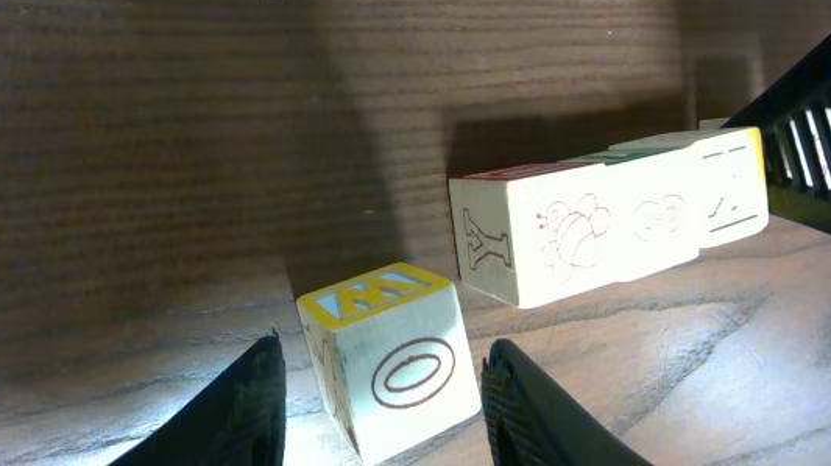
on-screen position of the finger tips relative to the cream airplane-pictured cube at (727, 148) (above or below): below
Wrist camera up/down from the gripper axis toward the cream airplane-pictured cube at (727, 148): up
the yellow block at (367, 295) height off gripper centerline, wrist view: up: 0.2 cm
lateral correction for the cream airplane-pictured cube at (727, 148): right: 9.7 cm
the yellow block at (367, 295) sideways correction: left: 0.3 cm
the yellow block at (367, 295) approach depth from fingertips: 1.8 cm
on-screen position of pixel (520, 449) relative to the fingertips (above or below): below
